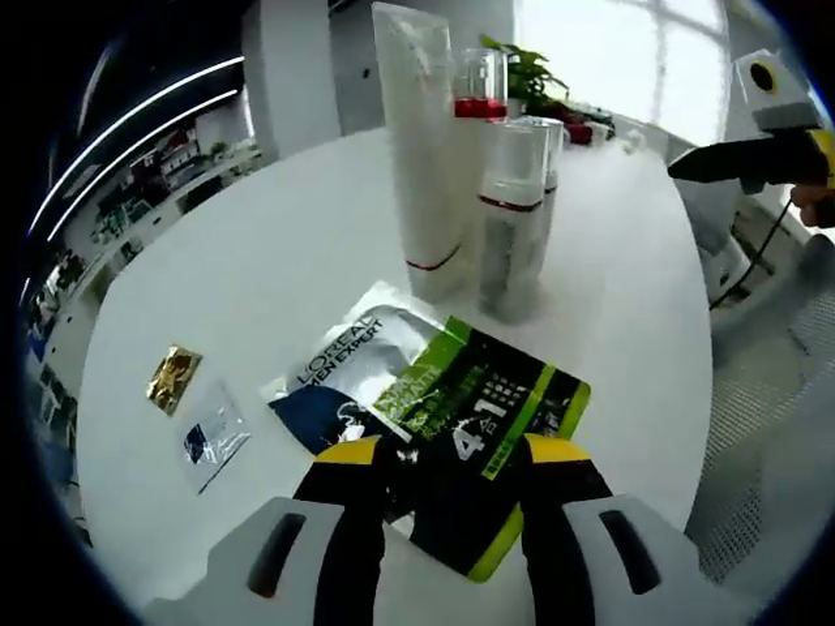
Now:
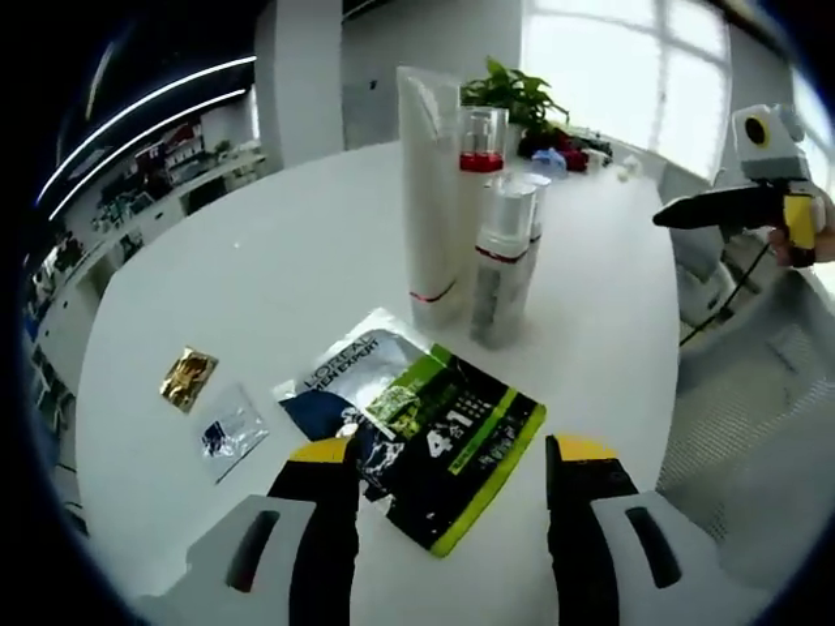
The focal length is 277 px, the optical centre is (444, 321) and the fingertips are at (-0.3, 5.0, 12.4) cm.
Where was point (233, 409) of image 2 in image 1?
[214, 409]
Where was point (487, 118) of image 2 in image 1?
[483, 61]
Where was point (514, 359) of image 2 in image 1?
[534, 333]
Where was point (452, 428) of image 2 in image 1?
[482, 421]
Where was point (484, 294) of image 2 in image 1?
[495, 254]
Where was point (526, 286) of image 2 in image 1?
[543, 245]
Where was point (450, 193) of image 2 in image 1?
[445, 137]
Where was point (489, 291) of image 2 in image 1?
[502, 249]
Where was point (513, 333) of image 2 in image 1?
[529, 304]
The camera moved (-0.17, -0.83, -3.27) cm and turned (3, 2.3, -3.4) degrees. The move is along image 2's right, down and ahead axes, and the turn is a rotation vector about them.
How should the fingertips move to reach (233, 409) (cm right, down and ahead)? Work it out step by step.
Match in image 1: (214, 409)
Lens distortion: too large to triangulate
Depth ≈ 16.0 cm
Right of the camera ≈ -16.4 cm
Down from the camera ≈ 6.9 cm
From the fingertips = (right, down, depth) - fingertips = (-16.4, 6.9, 16.0) - (-0.3, 5.0, 12.4) = (-16.1, 1.9, 3.6) cm
Between the fingers? no
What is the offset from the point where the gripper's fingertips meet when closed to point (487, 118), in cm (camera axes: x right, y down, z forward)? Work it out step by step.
Match in image 1: (483, 61)
Lens distortion: too large to triangulate
Depth ≈ 15.3 cm
Right of the camera ≈ 3.0 cm
Down from the camera ≈ -14.2 cm
From the fingertips = (right, down, depth) - fingertips = (3.0, -14.2, 15.3) - (-0.3, 5.0, 12.4) = (3.3, -19.2, 2.9) cm
Between the fingers? no
